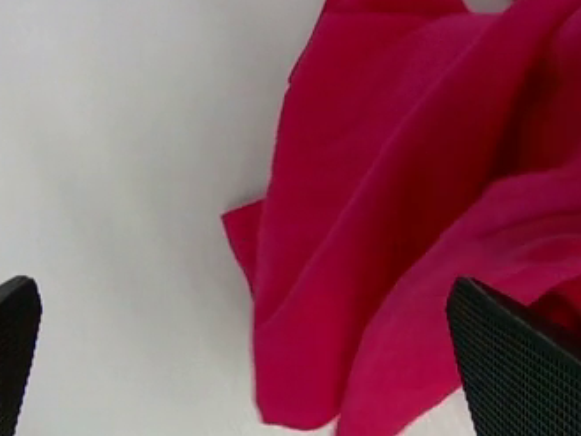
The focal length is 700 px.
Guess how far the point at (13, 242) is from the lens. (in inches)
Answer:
~15.2in.
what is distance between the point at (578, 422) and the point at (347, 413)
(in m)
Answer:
~0.251m.
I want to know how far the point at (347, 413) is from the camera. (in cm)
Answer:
~33.9cm.
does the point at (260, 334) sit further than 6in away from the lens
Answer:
Yes.
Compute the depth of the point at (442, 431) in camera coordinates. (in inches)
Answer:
~13.6in.
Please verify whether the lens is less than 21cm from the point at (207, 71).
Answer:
No.
